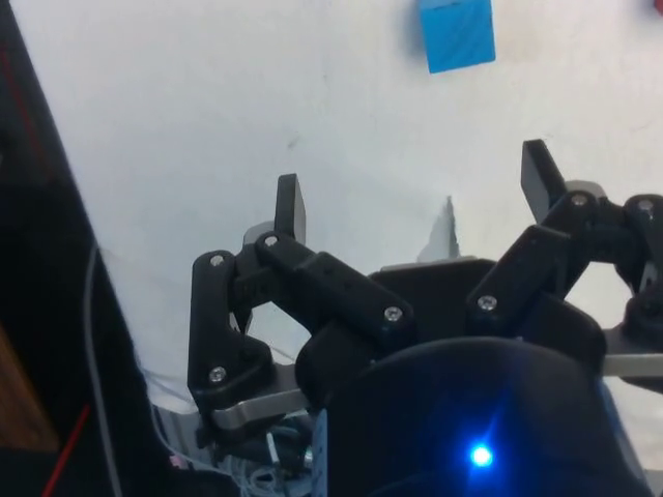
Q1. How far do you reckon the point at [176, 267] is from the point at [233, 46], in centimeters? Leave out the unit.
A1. 26.9

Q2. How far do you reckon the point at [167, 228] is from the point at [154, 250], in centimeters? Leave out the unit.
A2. 3.6

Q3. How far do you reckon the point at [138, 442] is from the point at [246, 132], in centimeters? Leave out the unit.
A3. 65.6

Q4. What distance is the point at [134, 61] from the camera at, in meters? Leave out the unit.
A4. 0.550

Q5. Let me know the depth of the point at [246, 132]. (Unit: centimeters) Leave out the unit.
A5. 58.1

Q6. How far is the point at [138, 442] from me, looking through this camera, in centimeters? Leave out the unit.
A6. 103.0

